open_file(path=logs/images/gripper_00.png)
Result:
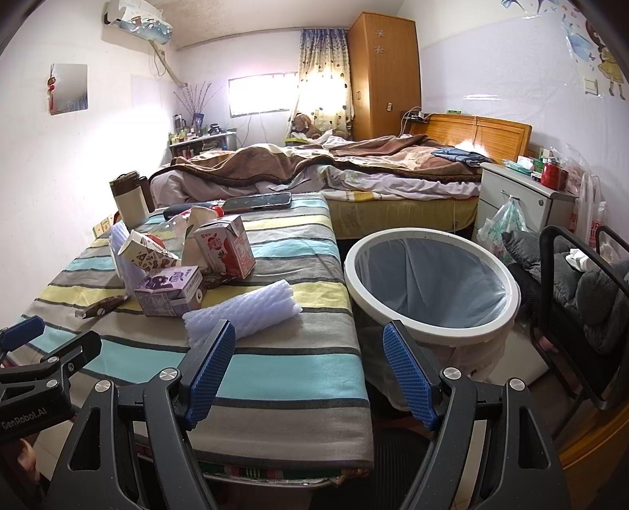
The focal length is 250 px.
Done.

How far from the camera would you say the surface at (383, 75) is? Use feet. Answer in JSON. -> {"value_ft": 6.0}
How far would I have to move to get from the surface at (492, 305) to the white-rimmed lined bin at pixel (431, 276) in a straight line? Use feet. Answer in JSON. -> {"value_ft": 0.4}
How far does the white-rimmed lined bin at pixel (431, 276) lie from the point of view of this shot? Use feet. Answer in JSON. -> {"value_ft": 1.3}
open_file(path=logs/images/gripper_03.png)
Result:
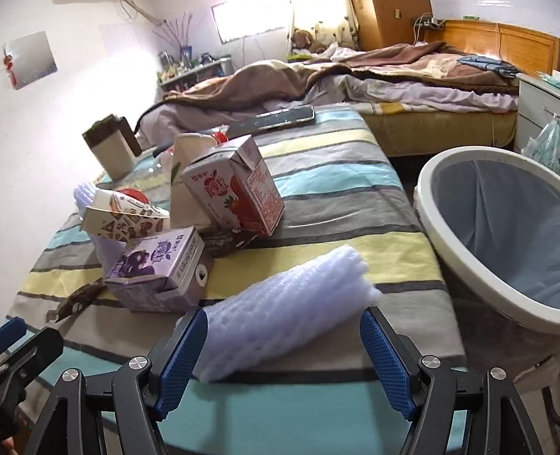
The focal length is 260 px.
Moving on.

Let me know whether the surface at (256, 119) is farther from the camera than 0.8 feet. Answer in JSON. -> {"value": true}
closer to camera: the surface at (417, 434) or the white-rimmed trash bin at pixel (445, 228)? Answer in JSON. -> {"value": "surface at (417, 434)"}
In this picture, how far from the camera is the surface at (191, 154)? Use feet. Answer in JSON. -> {"value_ft": 0.6}
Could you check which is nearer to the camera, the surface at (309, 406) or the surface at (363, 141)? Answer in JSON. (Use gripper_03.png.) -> {"value": "surface at (309, 406)"}
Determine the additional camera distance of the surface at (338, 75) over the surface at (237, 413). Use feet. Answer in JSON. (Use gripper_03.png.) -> {"value_ft": 2.2}
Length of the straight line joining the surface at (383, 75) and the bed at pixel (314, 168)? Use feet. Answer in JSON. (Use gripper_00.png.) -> {"value_ft": 5.7}
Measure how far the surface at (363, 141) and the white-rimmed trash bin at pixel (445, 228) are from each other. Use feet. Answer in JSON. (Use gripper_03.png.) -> {"value_ft": 0.5}
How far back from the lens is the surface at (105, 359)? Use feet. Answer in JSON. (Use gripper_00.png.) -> {"value_ft": 0.6}
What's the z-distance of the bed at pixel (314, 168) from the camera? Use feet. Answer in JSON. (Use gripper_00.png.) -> {"value_ft": 3.2}
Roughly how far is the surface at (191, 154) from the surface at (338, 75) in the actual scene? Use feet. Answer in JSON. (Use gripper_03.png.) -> {"value_ft": 2.6}
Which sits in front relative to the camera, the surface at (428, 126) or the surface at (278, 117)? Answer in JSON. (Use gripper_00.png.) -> {"value": "surface at (428, 126)"}
